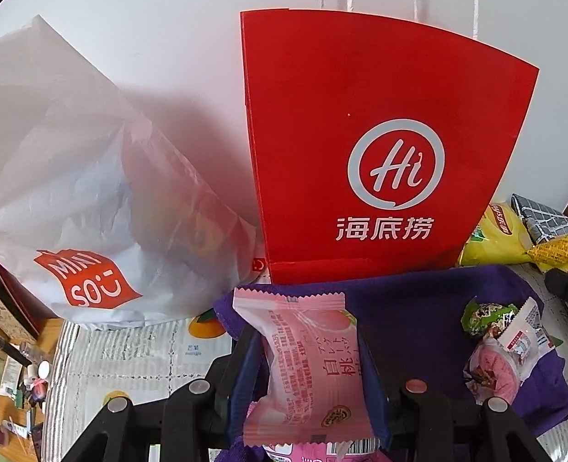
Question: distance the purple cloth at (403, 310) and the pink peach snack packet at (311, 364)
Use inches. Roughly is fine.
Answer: 8 in

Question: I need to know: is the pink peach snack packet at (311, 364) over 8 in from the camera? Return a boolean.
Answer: false

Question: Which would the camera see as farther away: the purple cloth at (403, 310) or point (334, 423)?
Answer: the purple cloth at (403, 310)

